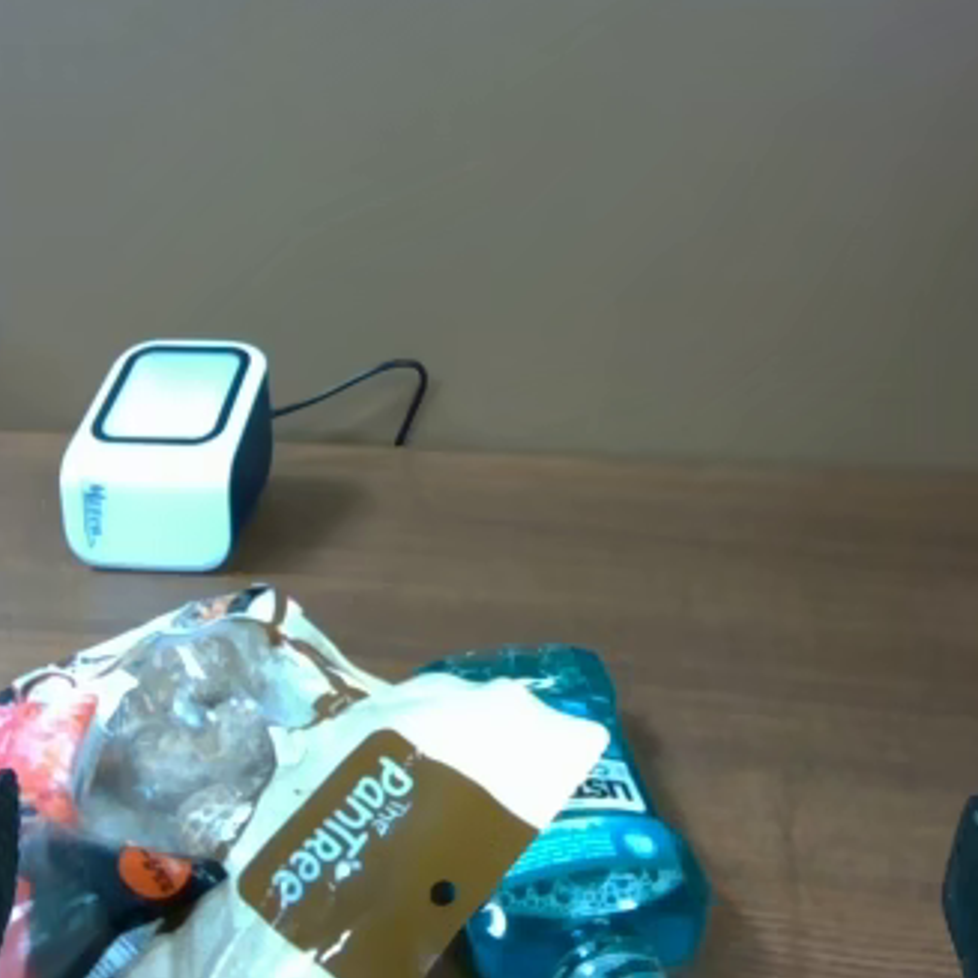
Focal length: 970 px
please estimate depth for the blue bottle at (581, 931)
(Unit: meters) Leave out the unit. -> 0.268
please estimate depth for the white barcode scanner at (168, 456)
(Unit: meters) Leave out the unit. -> 0.484
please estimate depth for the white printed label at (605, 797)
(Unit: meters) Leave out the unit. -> 0.303
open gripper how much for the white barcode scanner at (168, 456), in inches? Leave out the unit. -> 4.1
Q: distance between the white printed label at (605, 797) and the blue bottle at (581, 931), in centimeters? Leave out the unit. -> 4.5
